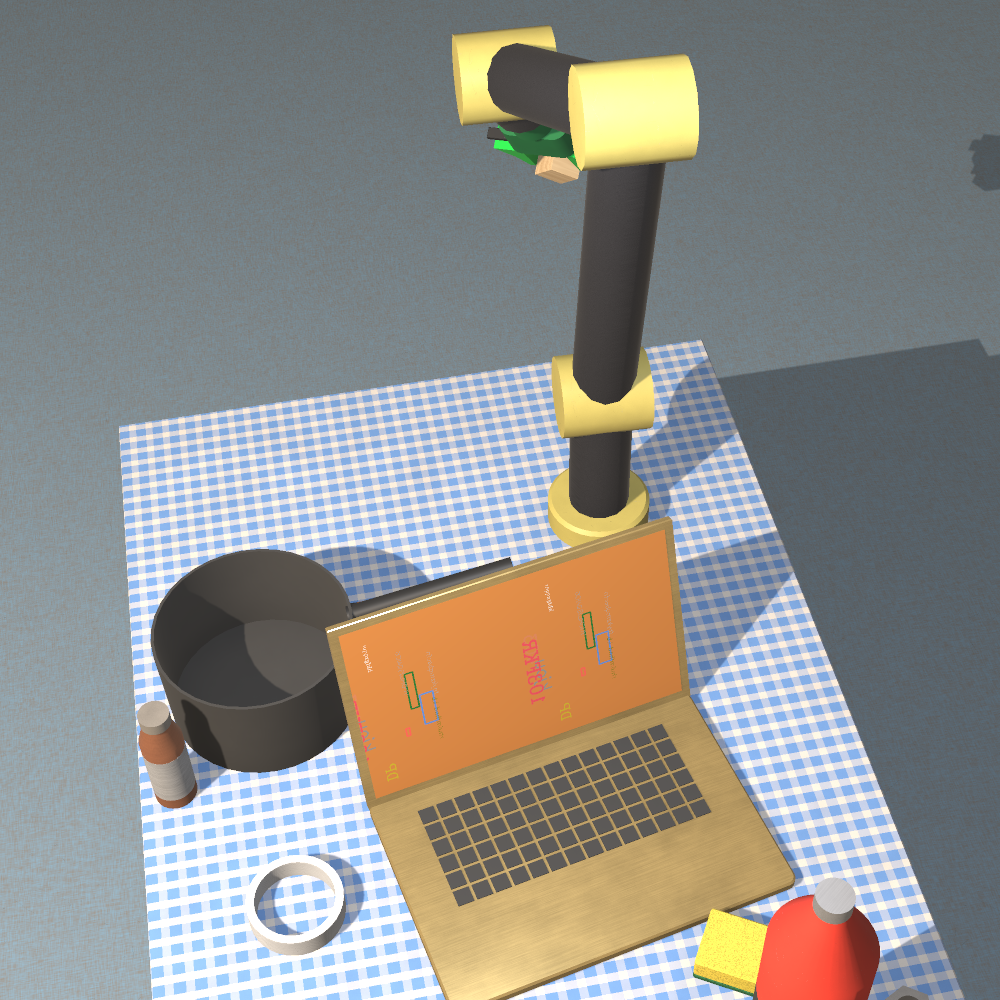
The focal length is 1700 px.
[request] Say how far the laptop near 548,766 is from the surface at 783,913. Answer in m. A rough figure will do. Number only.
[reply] 0.4
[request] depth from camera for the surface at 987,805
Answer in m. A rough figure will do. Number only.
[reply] 2.4
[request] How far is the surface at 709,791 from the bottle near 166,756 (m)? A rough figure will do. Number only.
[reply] 0.5
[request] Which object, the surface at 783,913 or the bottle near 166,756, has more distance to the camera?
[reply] bottle near 166,756
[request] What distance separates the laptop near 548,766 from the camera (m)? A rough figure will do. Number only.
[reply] 1.7
